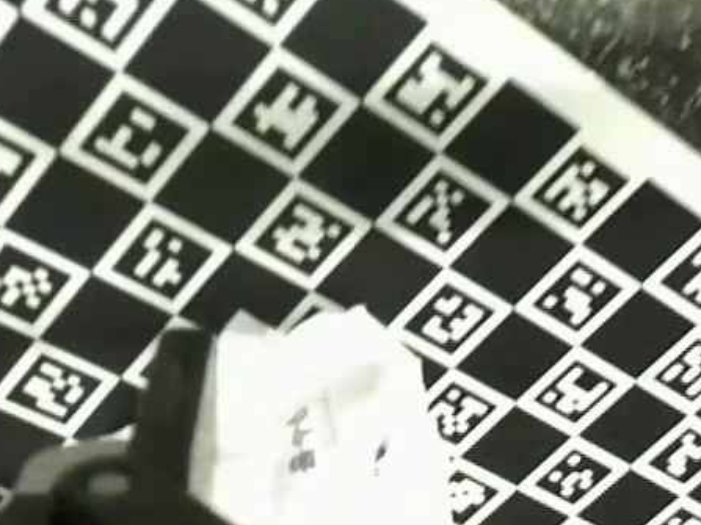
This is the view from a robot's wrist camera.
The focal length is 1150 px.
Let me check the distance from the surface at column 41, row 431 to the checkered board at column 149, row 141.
8.0 cm.

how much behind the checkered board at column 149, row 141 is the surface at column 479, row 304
3.7 cm.

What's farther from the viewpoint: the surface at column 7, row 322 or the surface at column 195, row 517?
The surface at column 7, row 322.

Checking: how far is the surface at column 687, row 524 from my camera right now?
31.8 cm.

